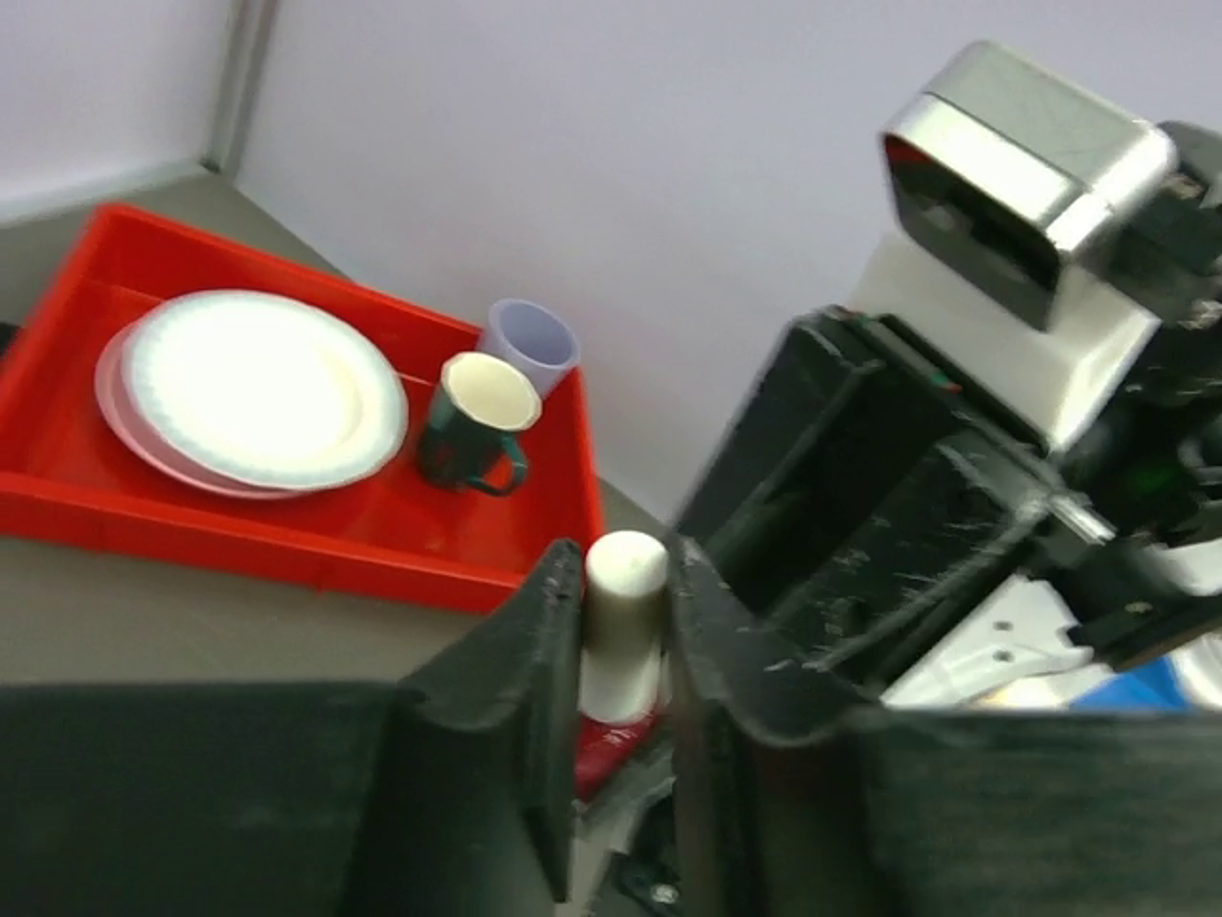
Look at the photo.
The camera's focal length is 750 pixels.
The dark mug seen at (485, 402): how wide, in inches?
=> Somewhere near 3.2 inches.
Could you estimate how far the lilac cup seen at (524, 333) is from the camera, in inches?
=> The lilac cup seen at (524, 333) sits about 28.3 inches away.
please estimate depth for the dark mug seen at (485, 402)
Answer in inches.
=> Roughly 24.6 inches from the viewpoint.
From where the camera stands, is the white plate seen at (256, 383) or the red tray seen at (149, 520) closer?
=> It looks like the red tray is nearer.
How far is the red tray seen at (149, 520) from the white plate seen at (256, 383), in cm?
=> It's about 17.9 centimetres.
